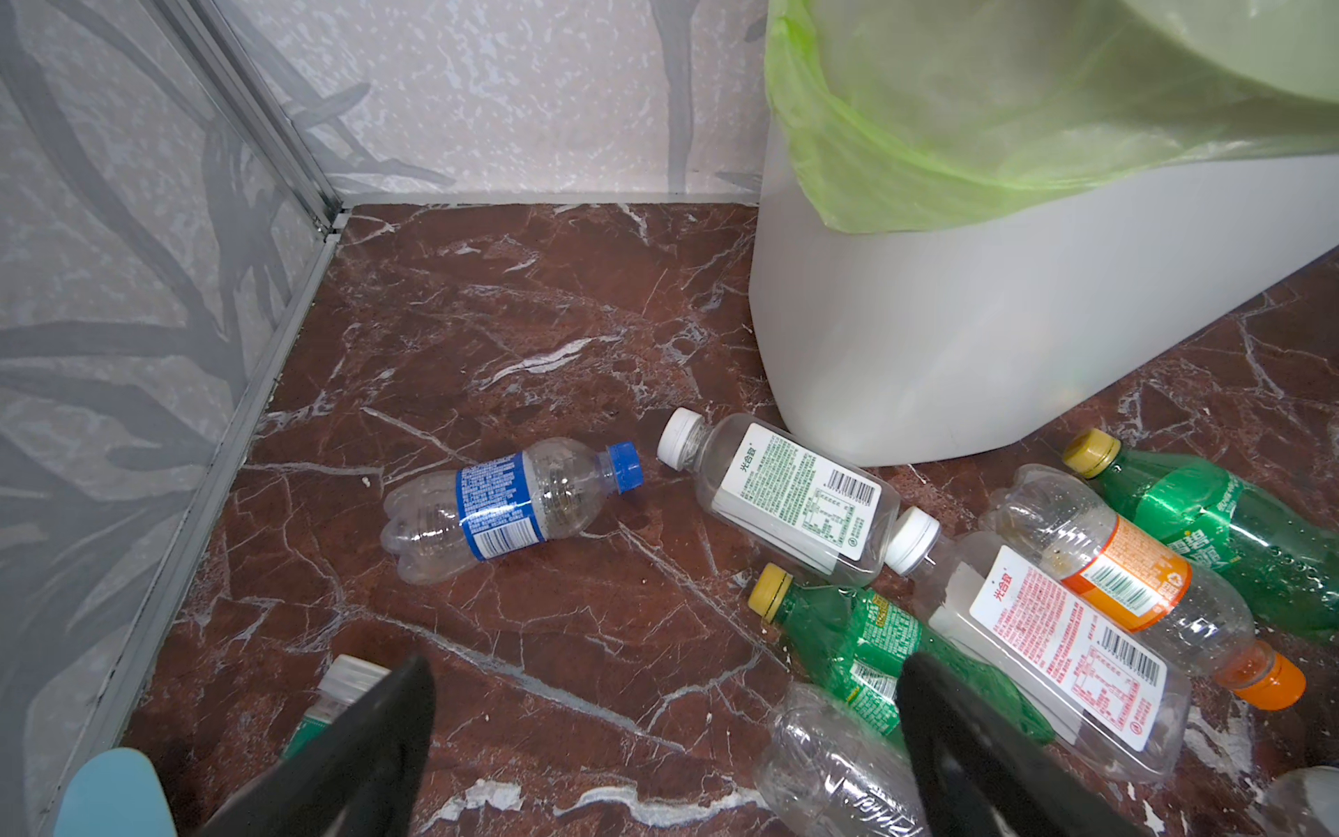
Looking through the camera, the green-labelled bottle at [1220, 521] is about 28 centimeters away.
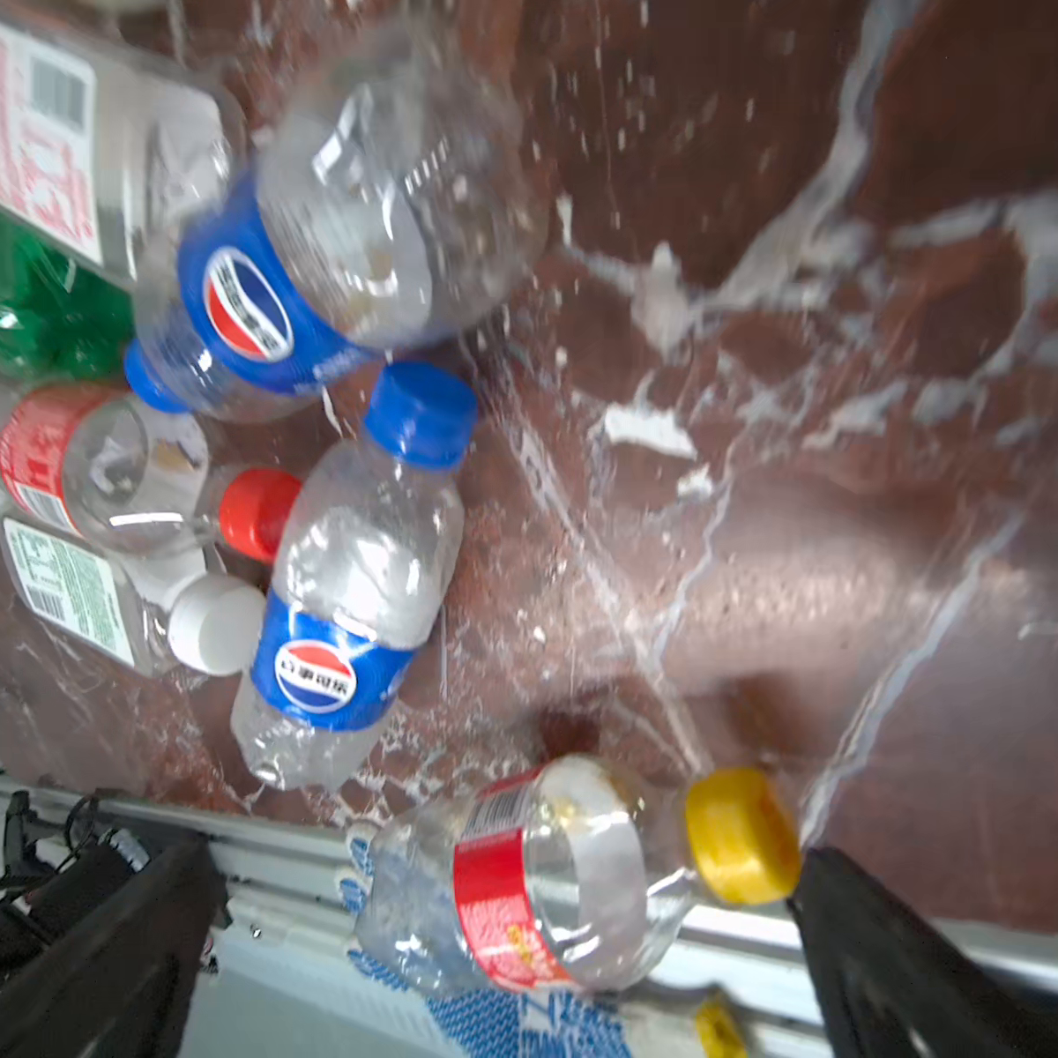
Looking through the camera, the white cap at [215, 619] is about 25 centimeters away.
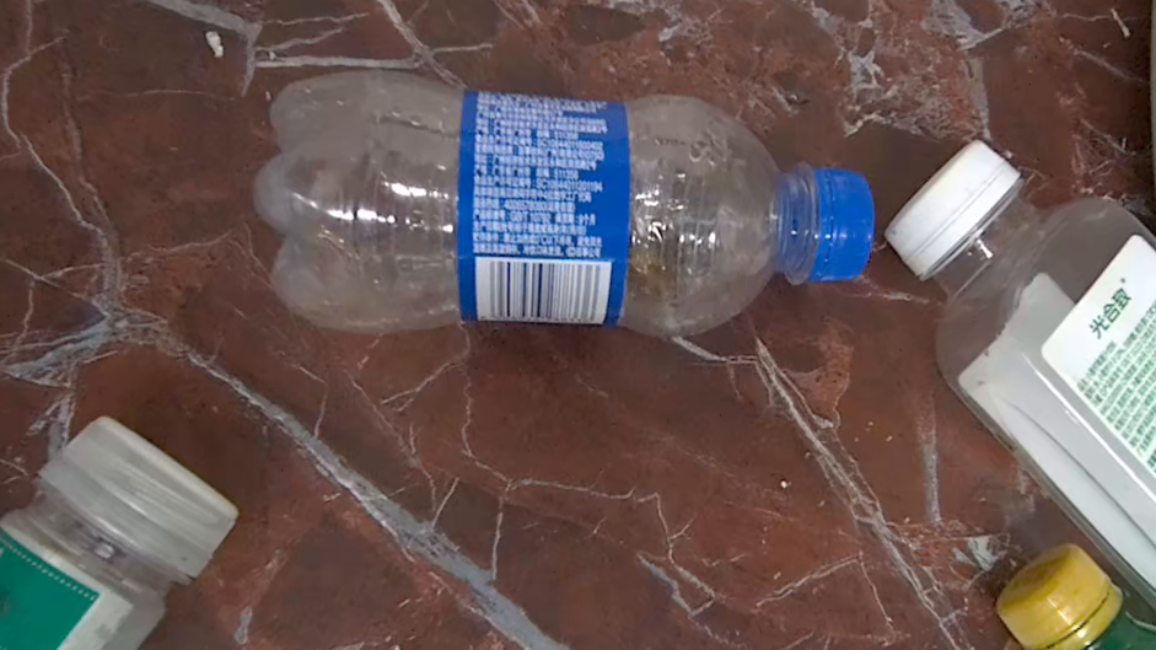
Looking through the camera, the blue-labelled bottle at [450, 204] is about 19 centimeters away.
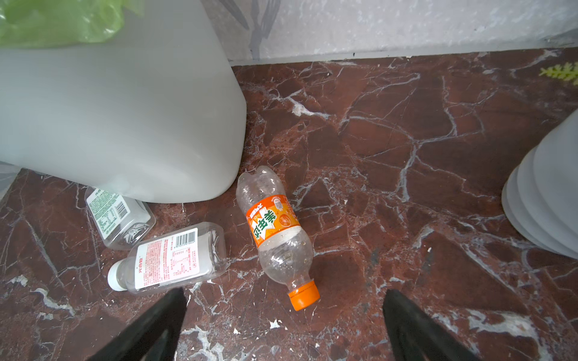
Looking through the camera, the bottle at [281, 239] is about 22 centimeters away.
